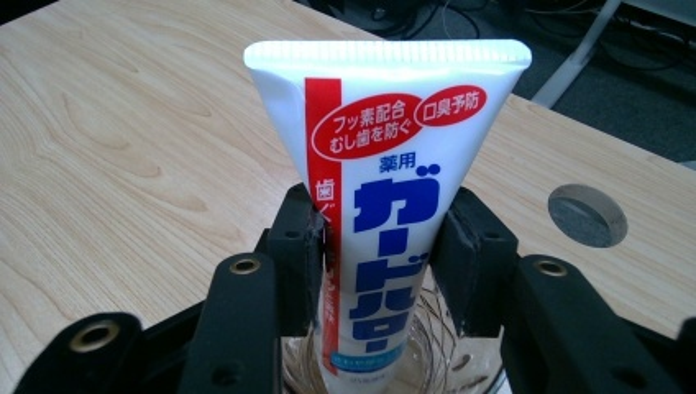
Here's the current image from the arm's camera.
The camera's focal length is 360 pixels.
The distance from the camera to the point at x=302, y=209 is 8 centimeters.
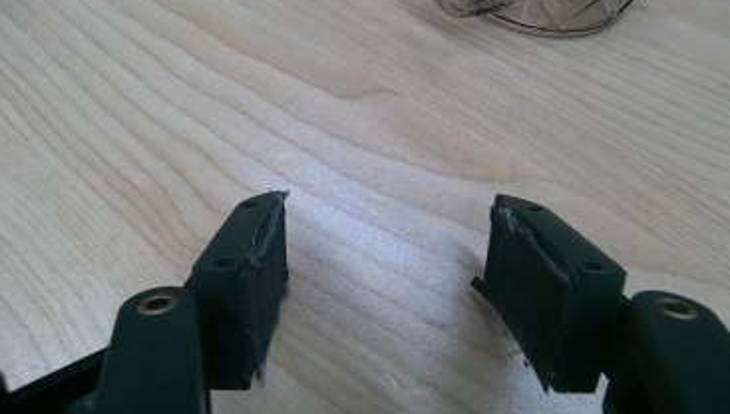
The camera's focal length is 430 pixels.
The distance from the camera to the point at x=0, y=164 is 12 centimeters.
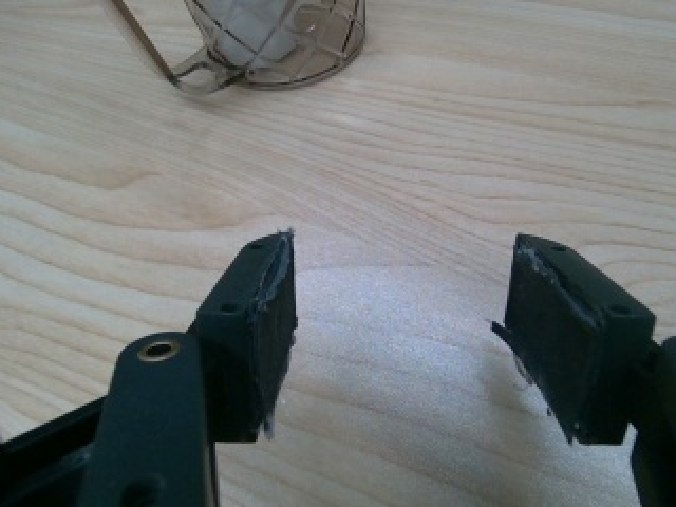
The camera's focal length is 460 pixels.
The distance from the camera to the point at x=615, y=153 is 15 centimeters.
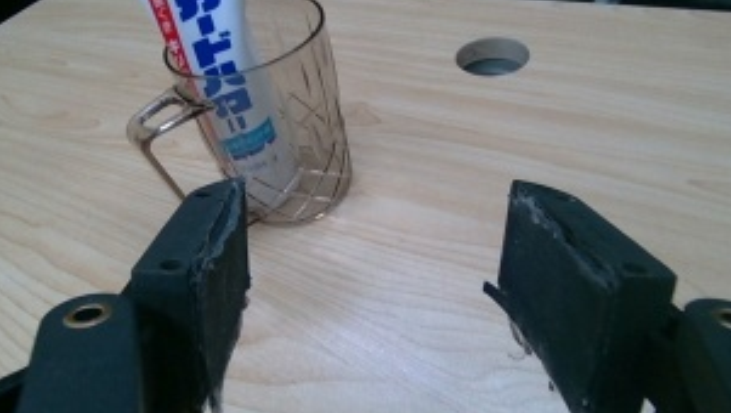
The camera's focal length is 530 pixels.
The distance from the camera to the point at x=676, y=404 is 7 centimeters.
